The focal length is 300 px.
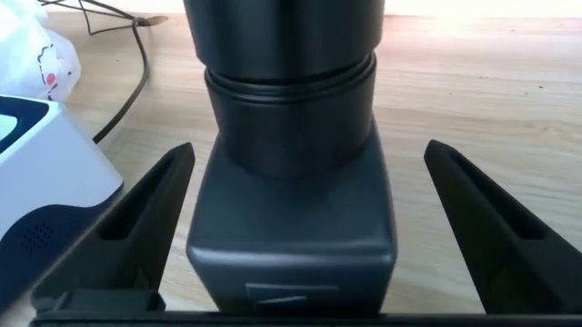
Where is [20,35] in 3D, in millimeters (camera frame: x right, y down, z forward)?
(-238, -114, 262)

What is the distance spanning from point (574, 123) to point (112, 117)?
37.5 cm

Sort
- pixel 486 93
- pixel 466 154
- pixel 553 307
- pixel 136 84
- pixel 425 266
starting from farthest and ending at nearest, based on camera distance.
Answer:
pixel 136 84
pixel 486 93
pixel 466 154
pixel 425 266
pixel 553 307

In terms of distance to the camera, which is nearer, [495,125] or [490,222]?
[490,222]

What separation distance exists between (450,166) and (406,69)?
221 millimetres

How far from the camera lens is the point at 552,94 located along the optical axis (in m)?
0.240

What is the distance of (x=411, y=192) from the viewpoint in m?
0.176

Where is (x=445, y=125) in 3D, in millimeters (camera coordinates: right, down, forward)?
(117, -29, 222)

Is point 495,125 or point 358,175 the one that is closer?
point 358,175

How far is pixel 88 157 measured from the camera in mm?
168

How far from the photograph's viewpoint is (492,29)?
1.067 ft

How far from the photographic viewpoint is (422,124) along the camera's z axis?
0.225 metres

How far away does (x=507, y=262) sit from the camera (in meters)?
0.074

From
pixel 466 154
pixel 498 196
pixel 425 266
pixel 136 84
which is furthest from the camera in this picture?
pixel 136 84

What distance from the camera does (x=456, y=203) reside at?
9.9 centimetres

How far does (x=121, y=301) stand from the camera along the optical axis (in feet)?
0.187

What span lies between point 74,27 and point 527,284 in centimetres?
62.1

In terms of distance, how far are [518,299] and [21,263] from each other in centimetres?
20.4

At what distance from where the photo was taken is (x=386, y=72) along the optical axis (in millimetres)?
293

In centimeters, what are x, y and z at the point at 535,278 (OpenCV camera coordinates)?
(5.5, 2.6, 6.6)

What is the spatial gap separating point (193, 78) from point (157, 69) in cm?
6.1
